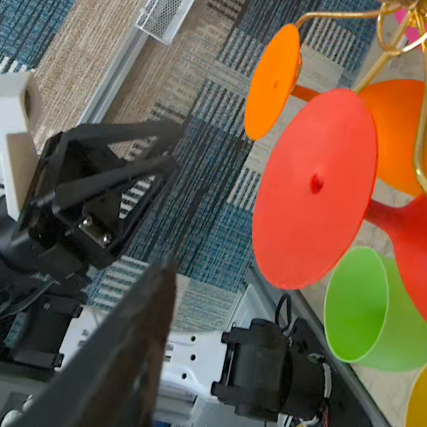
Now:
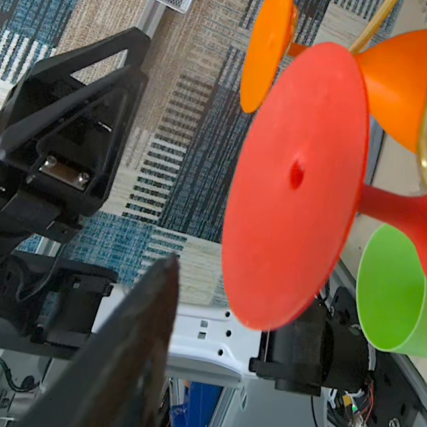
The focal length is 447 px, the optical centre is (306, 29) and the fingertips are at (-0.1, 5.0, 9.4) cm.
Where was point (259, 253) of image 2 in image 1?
[285, 244]
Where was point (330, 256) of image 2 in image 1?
[341, 249]
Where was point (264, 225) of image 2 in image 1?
[289, 223]
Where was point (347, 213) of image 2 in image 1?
[358, 216]
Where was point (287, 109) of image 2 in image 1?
[307, 136]
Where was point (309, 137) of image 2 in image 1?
[327, 157]
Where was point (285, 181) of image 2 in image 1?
[307, 189]
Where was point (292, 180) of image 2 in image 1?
[312, 188]
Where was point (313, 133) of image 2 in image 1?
[330, 154]
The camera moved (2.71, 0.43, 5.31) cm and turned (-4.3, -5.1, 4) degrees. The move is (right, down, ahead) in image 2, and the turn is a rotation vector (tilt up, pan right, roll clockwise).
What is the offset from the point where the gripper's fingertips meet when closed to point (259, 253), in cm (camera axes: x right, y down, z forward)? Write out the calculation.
Same point in image 1: (285, 244)
Lens distortion: small
Without the rotation = (285, 244) rotated by (4.3, 5.1, -4) degrees = (338, 204)
Disparity in x = 338 − 259 = 79 px
Pixels from centre = 338 − 306 = 32 px
Depth = (focal length × move right − pixels from centre × move ahead) ÷ disparity = (447 × 2.71 − 32 × 5.31) ÷ 79 = (1211.37 − 169.92) ÷ 79 = 1041.45 ÷ 79 = 13.2 cm
Right of the camera ≈ -1.4 cm
Down from the camera ≈ 6.2 cm
Offset = (right, down, depth) − fingertips = (-1.4, 6.2, 13.2) − (-0.1, 5.0, 9.4) = (-1.3, 1.2, 3.8) cm
If I closed now, would that point be between the fingertips? no
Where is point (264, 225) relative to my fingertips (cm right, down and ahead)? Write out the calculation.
Same point in image 1: (289, 223)
Lens distortion: small
Without the rotation = (289, 223) rotated by (4.3, 5.1, -4) degrees = (341, 184)
Disparity in x = 341 − 264 = 77 px
Pixels from centre = 341 − 306 = 35 px
Depth = (focal length × move right − pixels from centre × move ahead) ÷ disparity = (447 × 2.71 − 35 × 5.31) ÷ 77 = (1211.37 − 185.85) ÷ 77 = 1025.52 ÷ 77 = 13.3 cm
Right of the camera ≈ -1.3 cm
Down from the camera ≈ 5.4 cm
Offset = (right, down, depth) − fingertips = (-1.3, 5.4, 13.3) − (-0.1, 5.0, 9.4) = (-1.2, 0.4, 3.9) cm
If I closed now, would that point be between the fingertips? no
